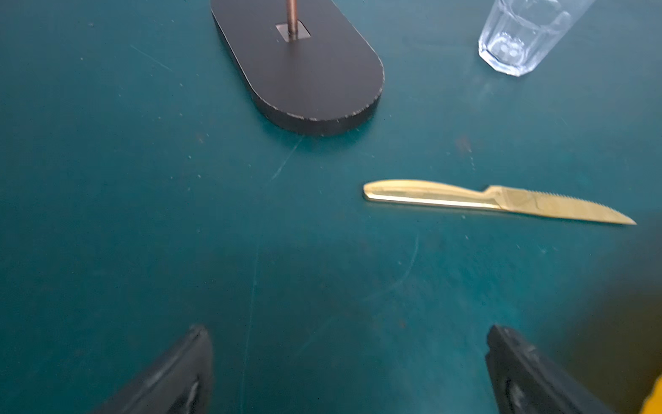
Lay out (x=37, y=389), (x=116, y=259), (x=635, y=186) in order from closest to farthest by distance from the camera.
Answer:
(x=37, y=389) < (x=116, y=259) < (x=635, y=186)

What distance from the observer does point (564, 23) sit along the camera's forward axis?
22.9 centimetres

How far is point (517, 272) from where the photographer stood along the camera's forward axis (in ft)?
0.613

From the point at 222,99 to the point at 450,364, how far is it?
0.794 ft

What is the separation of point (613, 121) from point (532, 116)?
3.62 inches

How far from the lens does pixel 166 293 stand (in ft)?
0.564

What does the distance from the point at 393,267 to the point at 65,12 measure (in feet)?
1.199

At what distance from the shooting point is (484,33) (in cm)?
28.3

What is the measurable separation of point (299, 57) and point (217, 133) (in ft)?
0.307

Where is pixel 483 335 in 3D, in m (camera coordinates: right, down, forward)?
(0.092, 0.071, 0.169)

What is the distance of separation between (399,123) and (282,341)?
0.586ft

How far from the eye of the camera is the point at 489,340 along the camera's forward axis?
0.098 m

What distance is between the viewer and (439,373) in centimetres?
16.0

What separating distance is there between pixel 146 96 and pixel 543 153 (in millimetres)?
339

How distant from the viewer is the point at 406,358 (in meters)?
0.163

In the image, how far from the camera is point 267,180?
0.207 metres

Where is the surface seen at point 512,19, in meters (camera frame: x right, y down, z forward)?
(0.174, -0.168, 0.246)

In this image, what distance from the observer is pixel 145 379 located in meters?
0.077

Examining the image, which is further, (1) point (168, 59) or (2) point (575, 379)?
(1) point (168, 59)

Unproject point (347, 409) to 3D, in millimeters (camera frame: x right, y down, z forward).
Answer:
(9, 95, 152)

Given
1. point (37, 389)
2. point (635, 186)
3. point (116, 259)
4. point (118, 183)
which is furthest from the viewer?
point (635, 186)

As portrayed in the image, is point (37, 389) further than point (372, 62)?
No

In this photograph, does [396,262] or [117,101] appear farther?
[117,101]
